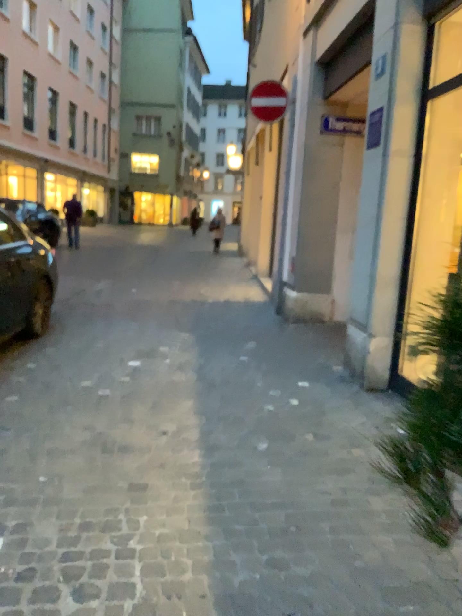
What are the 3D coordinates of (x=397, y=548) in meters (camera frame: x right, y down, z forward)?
(0.66, 0.98, 2.05)

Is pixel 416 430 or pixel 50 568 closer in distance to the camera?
pixel 416 430

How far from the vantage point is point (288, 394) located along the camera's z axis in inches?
148

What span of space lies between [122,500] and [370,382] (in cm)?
206

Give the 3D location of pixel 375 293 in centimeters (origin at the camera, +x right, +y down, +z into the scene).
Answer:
(111, -6, 393)

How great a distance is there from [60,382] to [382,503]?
2465mm

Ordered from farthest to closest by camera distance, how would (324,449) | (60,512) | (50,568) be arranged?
(324,449)
(60,512)
(50,568)

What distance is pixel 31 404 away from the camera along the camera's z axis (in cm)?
343

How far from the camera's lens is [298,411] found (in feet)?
11.3

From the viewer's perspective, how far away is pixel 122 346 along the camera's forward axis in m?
4.79

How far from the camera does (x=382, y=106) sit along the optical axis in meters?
3.77

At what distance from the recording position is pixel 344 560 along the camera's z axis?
6.46ft

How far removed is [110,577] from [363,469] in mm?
1439

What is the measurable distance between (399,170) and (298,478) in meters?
2.32

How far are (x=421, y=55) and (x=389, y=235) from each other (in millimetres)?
1269

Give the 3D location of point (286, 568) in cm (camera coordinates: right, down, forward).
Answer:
(21, 99, 193)

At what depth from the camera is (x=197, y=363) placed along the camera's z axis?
173 inches

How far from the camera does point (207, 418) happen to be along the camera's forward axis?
3.29 m

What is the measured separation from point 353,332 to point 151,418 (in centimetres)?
197

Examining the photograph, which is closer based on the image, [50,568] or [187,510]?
[50,568]

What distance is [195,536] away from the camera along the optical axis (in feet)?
6.85

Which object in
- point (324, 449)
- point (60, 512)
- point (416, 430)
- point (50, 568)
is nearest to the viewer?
point (416, 430)
